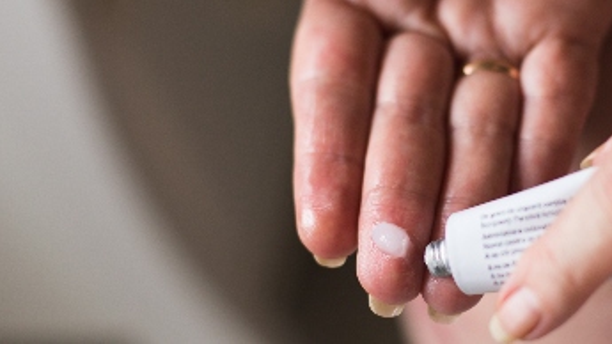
In this image, the depth of the white tube seen at <499, 234> is roughly 288 mm.
